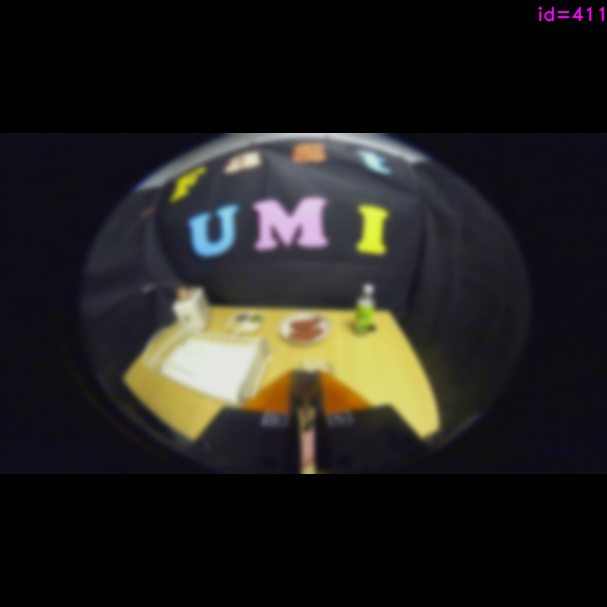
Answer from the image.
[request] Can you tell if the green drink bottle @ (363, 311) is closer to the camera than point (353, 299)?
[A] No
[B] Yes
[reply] [B]
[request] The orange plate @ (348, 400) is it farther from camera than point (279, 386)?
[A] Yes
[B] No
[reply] [B]
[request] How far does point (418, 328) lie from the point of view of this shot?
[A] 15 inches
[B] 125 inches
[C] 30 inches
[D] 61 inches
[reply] [C]
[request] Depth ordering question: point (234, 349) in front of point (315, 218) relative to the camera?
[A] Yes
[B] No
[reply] [A]
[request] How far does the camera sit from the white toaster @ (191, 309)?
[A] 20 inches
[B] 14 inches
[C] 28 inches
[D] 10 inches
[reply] [A]
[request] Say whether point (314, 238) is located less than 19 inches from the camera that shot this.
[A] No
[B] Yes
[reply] [A]
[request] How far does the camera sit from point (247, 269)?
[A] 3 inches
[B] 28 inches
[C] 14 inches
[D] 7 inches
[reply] [B]
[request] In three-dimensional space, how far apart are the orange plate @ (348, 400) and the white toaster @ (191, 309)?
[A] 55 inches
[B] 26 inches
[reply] [B]
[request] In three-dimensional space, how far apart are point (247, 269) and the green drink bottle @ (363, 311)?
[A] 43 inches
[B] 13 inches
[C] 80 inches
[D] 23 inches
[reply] [D]
